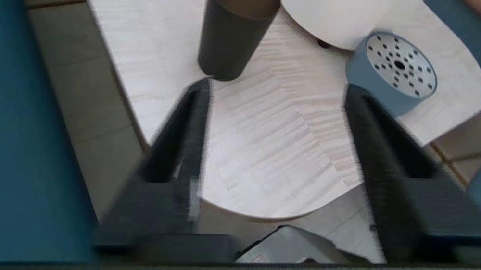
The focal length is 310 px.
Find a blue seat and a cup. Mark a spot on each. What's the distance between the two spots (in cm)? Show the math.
Blue seat: at (18, 214), depth ≈ 48.9 cm
Cup: at (243, 1), depth ≈ 35.4 cm
Gap across the image ≈ 46.3 cm
Depth gap = 48.9 − 35.4 = 13.5 cm
Straight-line distance = √(gap across the image² + depth gap²) = √(46.3² + 13.5²) = 48.2 cm
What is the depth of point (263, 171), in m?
0.339
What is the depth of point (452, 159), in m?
1.598
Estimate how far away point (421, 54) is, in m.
0.476
